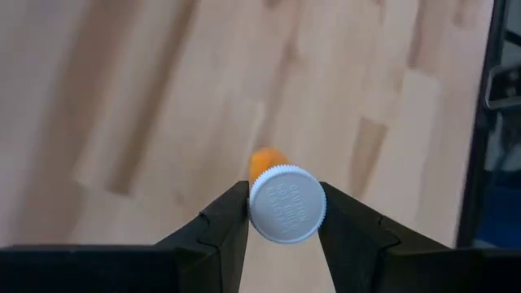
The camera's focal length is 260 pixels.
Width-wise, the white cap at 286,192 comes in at 2.6 centimetres.
